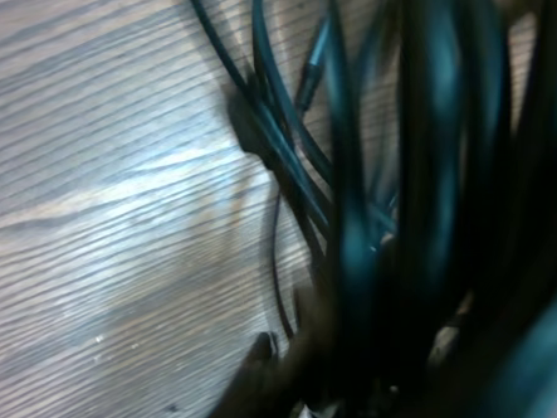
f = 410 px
- Tell me how far into the scene the point at (250, 90) sits, measured from the camera. Roughly is fine.
- Approximately 283 mm.
- What depth does the camera see the point at (230, 370) at? Roughly is fine.
- It's 257 mm away.
- How far is the point at (96, 305) from where the picture was taken? Roughly is fine.
- I'd estimate 247 mm.
- How far is the point at (242, 263) from where the picture was taken? Roughly is fine.
- Roughly 266 mm from the viewpoint.
- depth from camera for the point at (166, 145)
Roughly is fine.
- Estimated at 267 mm.
- How far is the point at (39, 47) located from the point at (250, 101)? Roughly is fine.
- Just about 128 mm.
- If you measured straight from the point at (242, 263) to the point at (166, 145) with a ruler, what would you get? Roughly is fine.
- Best guess: 89 mm.
- If you measured straight from the point at (250, 90) to the point at (96, 305) with a ruler, what would you get? Roughly is fine.
- Roughly 166 mm.
